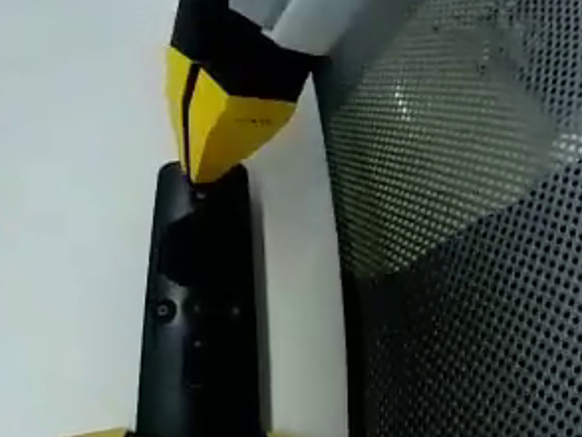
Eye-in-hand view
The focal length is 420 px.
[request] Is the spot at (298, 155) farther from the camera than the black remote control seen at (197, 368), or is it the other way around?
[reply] the spot at (298, 155)
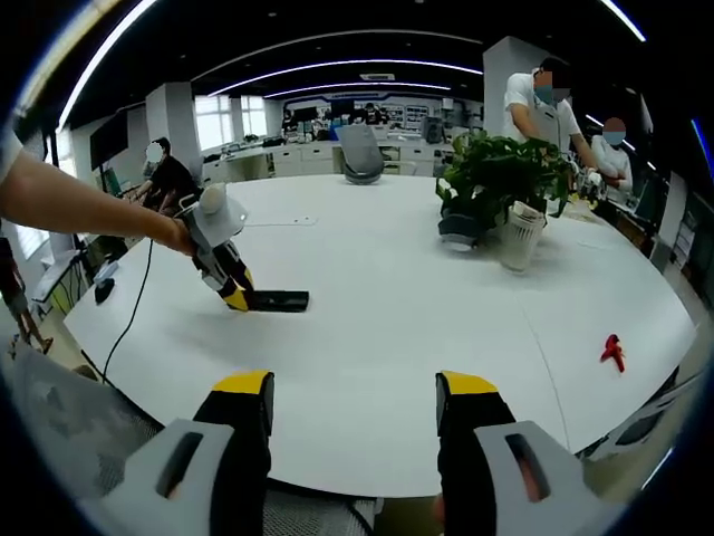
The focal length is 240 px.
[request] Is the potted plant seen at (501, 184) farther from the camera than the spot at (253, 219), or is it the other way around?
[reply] the spot at (253, 219)
